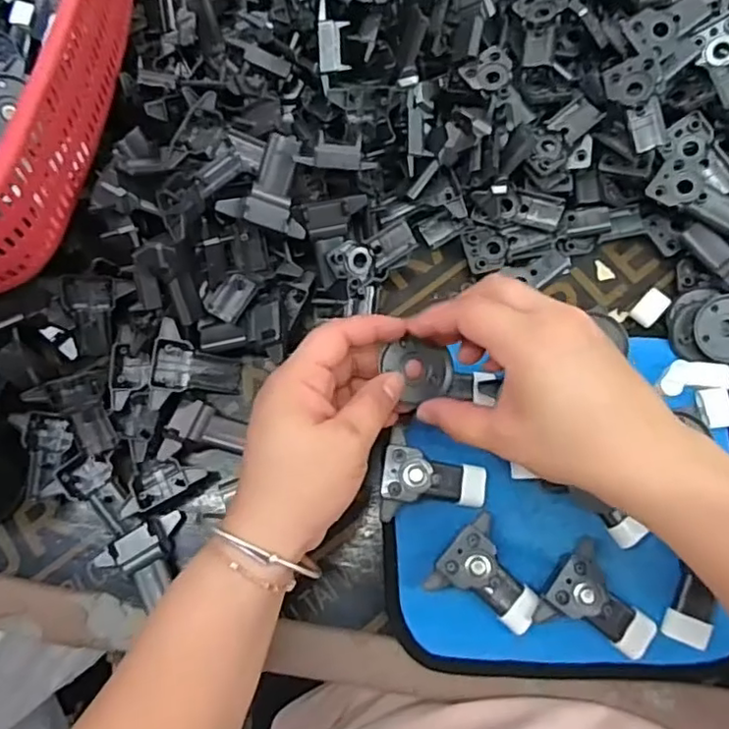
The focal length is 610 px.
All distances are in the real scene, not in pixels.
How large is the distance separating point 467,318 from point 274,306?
0.16 m

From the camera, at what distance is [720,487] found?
0.858ft

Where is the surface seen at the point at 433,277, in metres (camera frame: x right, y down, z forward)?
(0.050, -0.063, 0.441)

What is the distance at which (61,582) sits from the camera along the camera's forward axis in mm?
392

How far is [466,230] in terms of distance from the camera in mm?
435

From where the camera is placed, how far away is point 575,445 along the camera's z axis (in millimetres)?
268

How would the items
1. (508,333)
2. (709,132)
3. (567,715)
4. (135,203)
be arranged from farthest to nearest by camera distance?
(709,132), (135,203), (567,715), (508,333)

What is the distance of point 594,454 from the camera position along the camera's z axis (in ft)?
0.88

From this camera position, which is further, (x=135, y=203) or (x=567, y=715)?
(x=135, y=203)

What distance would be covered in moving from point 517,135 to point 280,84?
6.45 inches

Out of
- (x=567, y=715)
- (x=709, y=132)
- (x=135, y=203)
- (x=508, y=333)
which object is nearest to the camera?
(x=508, y=333)

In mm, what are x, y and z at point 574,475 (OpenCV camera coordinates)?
(95, 50, 276)

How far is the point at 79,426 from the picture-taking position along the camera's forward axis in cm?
38.6

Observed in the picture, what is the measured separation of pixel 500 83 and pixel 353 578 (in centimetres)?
34.4

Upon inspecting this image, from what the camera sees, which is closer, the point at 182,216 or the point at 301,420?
the point at 301,420

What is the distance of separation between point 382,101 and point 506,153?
0.296 ft

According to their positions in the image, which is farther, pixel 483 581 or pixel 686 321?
pixel 686 321

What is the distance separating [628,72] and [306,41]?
0.702 ft

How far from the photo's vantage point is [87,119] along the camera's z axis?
38.4 cm

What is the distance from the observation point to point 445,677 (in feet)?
1.17

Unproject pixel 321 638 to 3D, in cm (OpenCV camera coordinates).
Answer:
(-2.6, 16.7, 37.4)

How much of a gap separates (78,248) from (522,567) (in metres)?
0.35

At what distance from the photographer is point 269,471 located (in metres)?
0.28
